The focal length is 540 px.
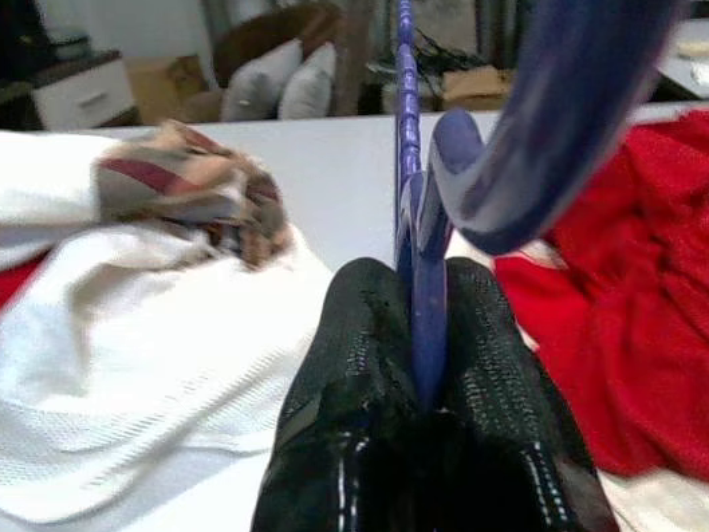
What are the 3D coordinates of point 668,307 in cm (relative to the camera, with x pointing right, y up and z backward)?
(15.6, -2.1, -26.9)

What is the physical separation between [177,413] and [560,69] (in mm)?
276

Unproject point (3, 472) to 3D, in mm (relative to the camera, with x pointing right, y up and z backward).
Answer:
(-171, -100, -275)

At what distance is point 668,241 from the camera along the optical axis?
0.306 meters

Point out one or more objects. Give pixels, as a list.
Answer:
- purple wire (412,196)

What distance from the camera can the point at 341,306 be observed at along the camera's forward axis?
2.98 inches

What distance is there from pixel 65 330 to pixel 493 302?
11.16 inches

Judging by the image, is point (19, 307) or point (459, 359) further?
point (19, 307)

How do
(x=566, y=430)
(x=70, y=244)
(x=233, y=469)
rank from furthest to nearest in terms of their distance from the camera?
(x=70, y=244) → (x=233, y=469) → (x=566, y=430)

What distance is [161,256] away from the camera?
35.4 centimetres

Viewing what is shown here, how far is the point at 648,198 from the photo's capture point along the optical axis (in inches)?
12.70

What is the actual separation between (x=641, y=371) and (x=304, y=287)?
0.203m

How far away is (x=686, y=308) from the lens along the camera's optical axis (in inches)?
10.27

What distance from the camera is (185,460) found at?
10.68 inches

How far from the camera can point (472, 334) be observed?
69 mm

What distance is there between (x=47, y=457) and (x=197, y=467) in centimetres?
7.4

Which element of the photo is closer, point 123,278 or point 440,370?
point 440,370

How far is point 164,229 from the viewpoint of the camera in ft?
1.191
